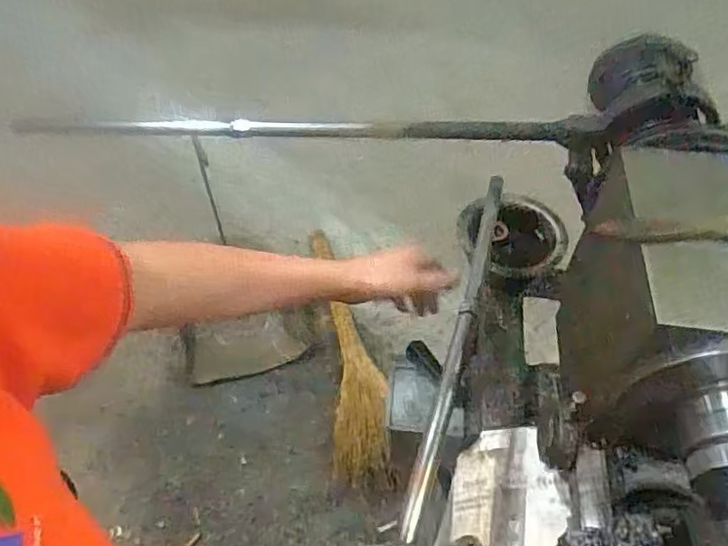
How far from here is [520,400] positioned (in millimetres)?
676

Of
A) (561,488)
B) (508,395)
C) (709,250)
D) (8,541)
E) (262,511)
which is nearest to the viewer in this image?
(8,541)

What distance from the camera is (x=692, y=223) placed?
41.0 cm

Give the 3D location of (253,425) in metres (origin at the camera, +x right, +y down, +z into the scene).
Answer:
(-0.260, 0.359, 1.416)

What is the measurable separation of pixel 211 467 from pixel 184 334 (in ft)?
1.162

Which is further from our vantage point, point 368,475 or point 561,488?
point 368,475

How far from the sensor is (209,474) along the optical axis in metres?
1.334

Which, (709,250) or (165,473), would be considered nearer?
(709,250)

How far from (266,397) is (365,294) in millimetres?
943

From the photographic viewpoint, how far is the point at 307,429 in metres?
1.400

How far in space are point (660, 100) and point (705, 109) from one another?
0.139ft

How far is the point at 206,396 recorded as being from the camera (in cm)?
145.8

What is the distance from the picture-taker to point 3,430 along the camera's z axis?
25.4 centimetres

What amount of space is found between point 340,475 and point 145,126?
0.910 m

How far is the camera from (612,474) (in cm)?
48.6

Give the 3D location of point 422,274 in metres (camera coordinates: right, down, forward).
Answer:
(0.059, 0.001, 0.599)

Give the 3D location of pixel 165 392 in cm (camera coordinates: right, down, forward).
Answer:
(-47.5, 28.8, 144.8)

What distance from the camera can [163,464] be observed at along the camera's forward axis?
1.338 m

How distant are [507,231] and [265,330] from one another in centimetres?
91.0

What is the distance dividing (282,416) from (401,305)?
33.29 inches

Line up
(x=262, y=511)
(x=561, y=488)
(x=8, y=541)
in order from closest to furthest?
(x=8, y=541) < (x=561, y=488) < (x=262, y=511)

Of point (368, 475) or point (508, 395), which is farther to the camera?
point (368, 475)

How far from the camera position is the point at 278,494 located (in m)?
1.307
